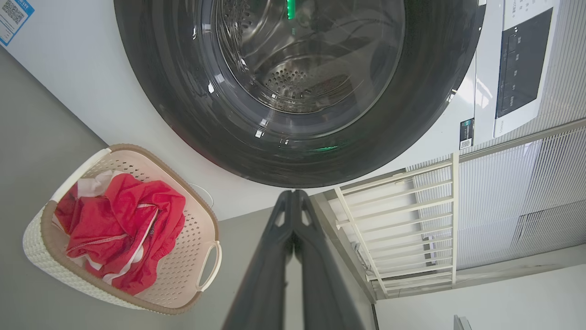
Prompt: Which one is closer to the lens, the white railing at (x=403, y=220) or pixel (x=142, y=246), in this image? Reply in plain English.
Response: Of the white railing at (x=403, y=220) and pixel (x=142, y=246), the camera is closer to pixel (x=142, y=246).

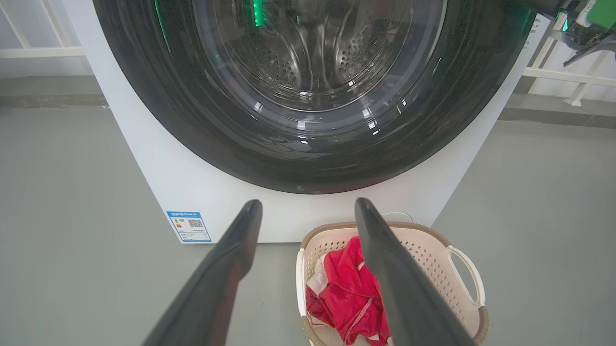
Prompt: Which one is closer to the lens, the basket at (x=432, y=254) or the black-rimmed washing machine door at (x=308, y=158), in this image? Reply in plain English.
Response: Of the basket at (x=432, y=254) and the black-rimmed washing machine door at (x=308, y=158), the camera is closer to the black-rimmed washing machine door.

